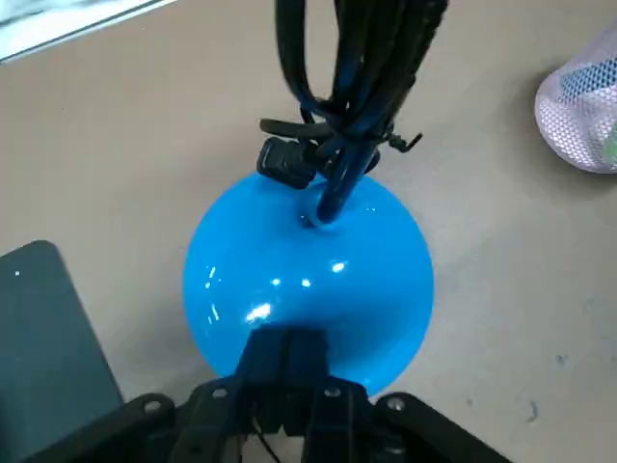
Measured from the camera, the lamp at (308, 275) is 202 mm away.
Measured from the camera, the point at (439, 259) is 223 mm away.
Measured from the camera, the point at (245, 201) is 208 mm away.
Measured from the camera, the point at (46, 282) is 203 mm away.
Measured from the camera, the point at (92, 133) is 226 mm away.
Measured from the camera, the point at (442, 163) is 237 mm away.
